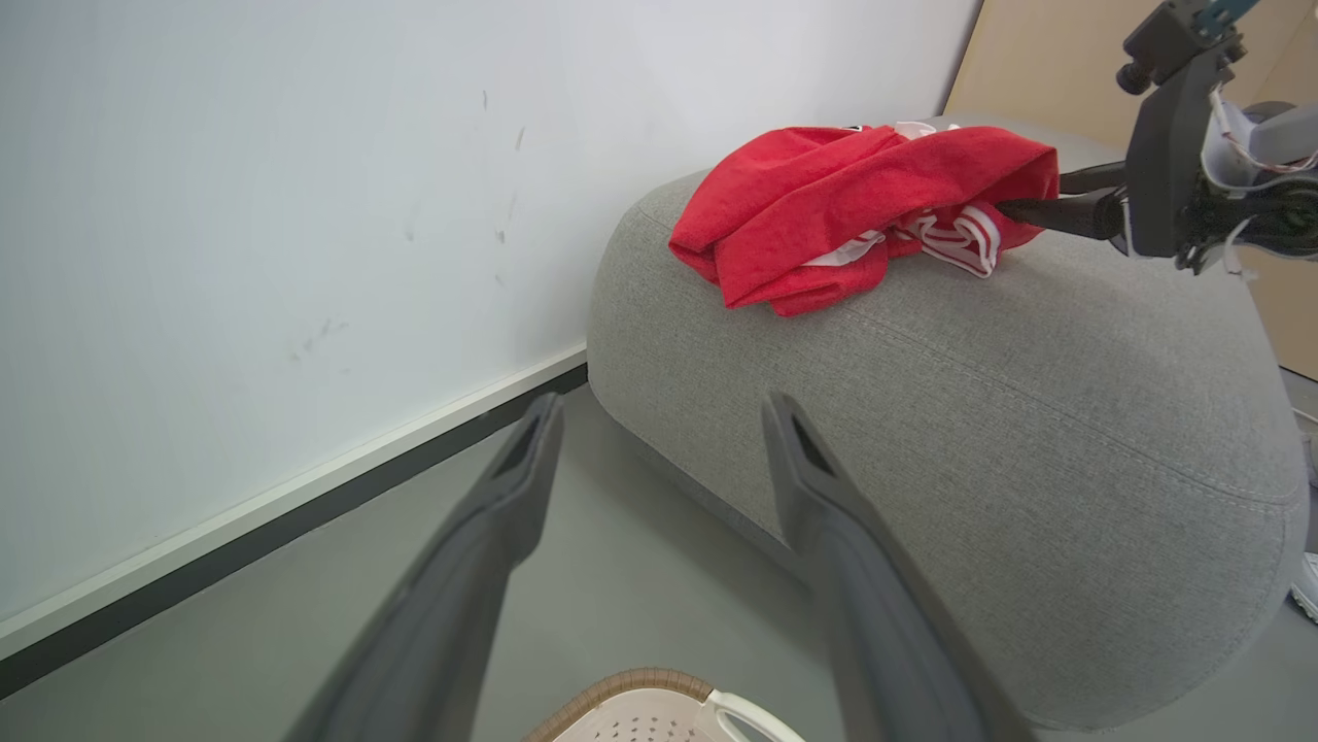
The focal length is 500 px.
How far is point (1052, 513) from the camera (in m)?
0.291
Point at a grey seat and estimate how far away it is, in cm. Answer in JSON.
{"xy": [1045, 403], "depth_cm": 29.5}
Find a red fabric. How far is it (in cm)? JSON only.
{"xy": [811, 187], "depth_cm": 30.9}
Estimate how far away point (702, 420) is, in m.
0.434
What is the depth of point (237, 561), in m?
0.457
